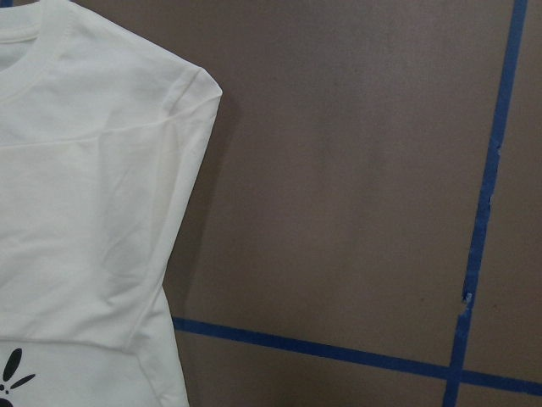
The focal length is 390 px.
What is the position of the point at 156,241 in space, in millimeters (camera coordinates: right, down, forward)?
(-90, 30, 304)

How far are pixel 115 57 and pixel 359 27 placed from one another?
19.3 cm

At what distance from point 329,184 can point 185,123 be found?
0.122 meters

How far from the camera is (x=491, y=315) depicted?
0.297m

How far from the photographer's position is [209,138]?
1.003ft

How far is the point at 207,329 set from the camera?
305 millimetres

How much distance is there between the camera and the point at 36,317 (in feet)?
1.008

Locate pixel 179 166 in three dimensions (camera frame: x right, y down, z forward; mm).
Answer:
(-72, -28, 304)

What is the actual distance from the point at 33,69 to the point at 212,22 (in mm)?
149

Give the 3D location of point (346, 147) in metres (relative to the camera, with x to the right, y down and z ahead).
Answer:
(0.058, -0.042, 0.302)

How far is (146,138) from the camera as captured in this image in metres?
0.310

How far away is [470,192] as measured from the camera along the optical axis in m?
0.298

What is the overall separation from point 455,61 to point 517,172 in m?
0.097

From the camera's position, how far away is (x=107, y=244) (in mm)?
308

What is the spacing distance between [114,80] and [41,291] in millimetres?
175

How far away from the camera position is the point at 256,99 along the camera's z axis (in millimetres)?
307

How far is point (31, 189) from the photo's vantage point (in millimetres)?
310
